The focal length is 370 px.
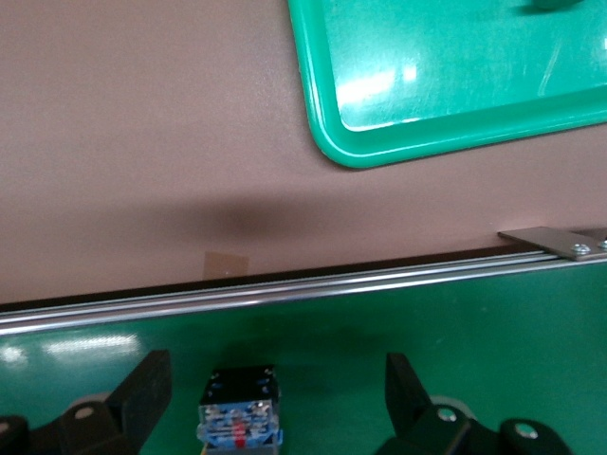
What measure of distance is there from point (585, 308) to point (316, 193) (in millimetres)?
160

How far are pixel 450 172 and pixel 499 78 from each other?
6.5cm

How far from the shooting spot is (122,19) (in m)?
0.22

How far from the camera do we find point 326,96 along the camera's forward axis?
216 mm

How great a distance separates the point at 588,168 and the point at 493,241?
0.08 meters

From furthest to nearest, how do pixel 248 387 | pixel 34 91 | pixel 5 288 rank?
pixel 5 288 > pixel 34 91 > pixel 248 387

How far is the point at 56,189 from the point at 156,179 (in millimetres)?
65

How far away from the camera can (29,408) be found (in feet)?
0.60

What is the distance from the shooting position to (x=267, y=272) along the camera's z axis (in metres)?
0.25

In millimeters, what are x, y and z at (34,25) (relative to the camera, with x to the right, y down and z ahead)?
(-161, -121, 216)

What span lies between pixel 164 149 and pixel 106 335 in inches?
4.58

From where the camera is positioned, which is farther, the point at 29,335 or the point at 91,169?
the point at 91,169

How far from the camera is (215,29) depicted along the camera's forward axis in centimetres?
21.9

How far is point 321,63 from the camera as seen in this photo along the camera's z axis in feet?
0.70

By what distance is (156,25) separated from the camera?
218mm

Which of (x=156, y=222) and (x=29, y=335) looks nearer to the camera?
(x=29, y=335)

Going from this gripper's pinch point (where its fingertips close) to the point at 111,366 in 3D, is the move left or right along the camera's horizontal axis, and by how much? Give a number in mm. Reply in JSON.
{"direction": "left", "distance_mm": 86}

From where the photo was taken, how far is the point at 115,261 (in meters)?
0.24

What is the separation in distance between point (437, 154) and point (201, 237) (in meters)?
0.17

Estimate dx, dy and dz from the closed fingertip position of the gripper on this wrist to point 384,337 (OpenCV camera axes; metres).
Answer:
(0.050, -0.005, 0.020)

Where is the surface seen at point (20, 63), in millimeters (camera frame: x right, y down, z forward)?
(-172, -100, 219)

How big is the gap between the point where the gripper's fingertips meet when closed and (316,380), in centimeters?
3.2

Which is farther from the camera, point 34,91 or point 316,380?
point 34,91

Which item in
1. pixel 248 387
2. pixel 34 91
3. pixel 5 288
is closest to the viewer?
pixel 248 387

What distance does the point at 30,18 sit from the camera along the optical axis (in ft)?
0.70

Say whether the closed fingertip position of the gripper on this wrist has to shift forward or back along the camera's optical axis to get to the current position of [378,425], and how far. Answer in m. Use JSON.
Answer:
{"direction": "forward", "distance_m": 0.028}

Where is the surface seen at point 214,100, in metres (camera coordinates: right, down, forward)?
(-0.057, -0.080, 0.227)
